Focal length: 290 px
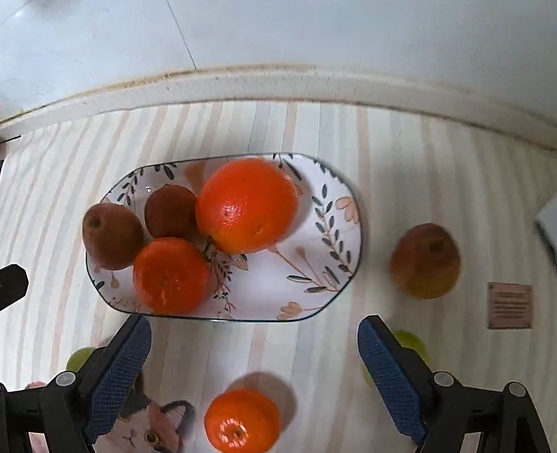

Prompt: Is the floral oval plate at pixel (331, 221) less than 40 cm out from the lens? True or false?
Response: True

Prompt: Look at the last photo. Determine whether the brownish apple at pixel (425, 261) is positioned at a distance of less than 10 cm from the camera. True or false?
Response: False

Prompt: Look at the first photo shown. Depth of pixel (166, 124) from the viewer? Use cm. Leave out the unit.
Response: 34.9

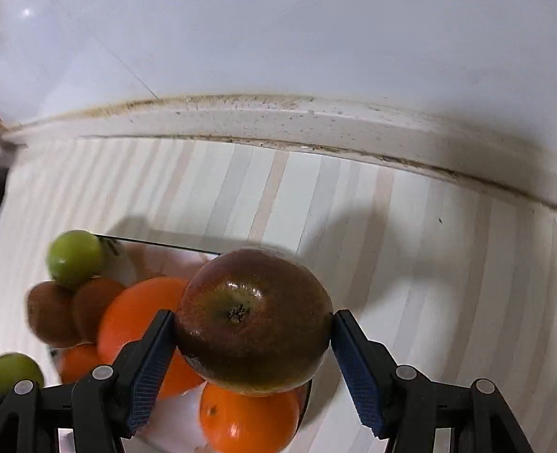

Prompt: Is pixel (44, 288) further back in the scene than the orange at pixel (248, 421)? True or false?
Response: True

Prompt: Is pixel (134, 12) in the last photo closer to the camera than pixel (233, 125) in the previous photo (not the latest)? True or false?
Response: True

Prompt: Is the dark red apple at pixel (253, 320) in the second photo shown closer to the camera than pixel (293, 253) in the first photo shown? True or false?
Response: True

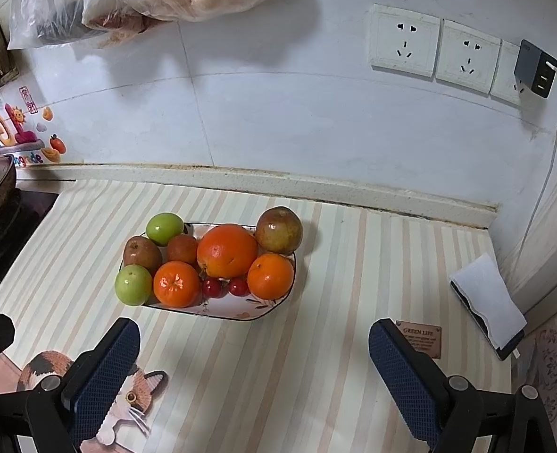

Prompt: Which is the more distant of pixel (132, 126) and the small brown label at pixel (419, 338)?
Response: pixel (132, 126)

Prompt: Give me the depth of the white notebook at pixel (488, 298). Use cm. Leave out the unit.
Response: 35.8

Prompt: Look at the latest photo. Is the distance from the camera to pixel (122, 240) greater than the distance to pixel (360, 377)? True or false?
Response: True

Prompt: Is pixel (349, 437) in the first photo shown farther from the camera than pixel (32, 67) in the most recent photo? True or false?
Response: False

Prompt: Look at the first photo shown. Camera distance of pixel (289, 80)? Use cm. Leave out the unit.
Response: 31.5

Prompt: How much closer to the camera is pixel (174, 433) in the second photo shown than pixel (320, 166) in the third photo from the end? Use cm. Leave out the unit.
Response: 10.0

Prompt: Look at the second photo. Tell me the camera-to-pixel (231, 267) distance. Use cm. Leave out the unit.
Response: 10.3

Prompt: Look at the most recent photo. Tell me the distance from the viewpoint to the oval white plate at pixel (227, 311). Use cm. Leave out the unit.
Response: 38.3

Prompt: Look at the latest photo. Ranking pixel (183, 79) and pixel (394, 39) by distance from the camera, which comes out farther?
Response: pixel (183, 79)

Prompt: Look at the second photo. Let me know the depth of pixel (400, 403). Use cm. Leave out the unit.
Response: 6.4

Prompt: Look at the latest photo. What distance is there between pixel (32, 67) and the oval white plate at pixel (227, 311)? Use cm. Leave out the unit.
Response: 65.3

